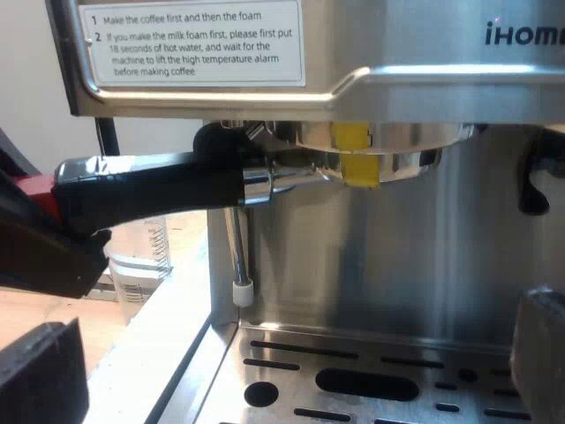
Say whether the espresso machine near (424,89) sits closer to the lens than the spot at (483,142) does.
Yes.
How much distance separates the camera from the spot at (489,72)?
About 15.3 centimeters.
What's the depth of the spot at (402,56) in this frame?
About 15.5 centimeters.
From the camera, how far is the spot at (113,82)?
About 17.7 centimeters.
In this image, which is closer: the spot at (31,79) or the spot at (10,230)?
The spot at (10,230).
